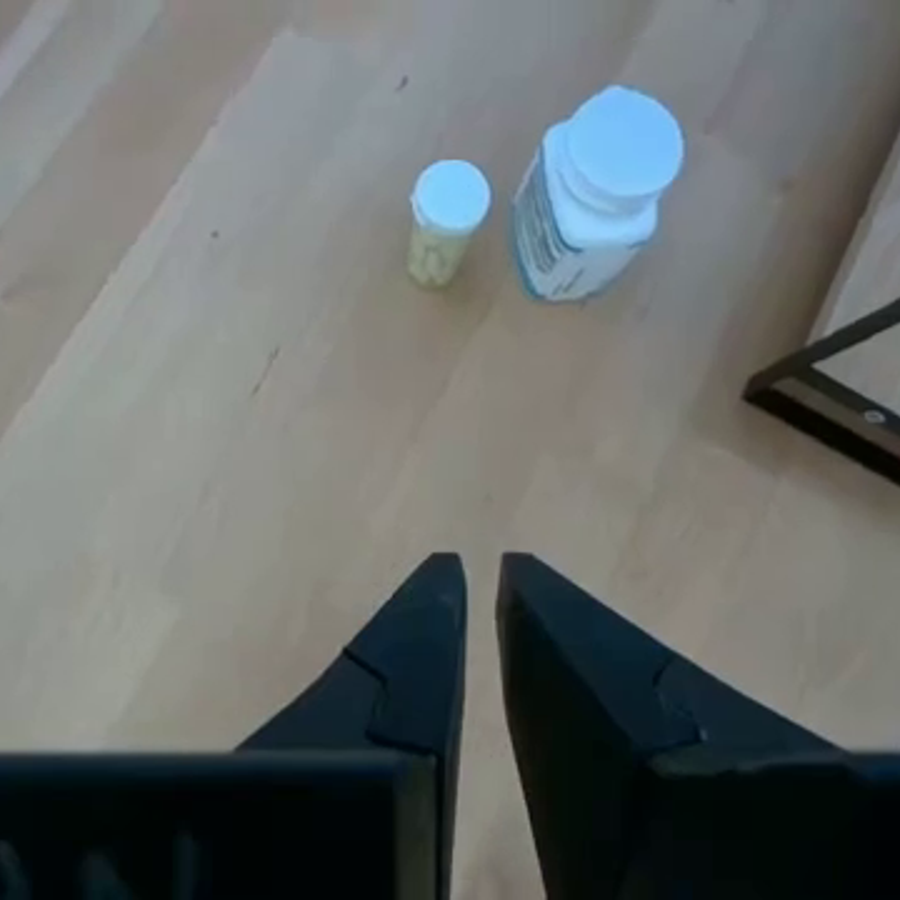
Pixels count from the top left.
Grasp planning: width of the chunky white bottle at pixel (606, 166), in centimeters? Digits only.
5.3
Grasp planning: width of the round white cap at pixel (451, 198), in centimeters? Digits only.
2.6
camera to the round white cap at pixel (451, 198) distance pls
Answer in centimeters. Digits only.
28.2
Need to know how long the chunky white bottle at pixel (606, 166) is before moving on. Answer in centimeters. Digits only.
8.5
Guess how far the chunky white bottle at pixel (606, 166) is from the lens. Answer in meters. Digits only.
0.267
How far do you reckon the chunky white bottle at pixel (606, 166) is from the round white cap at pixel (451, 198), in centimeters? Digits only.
5.3
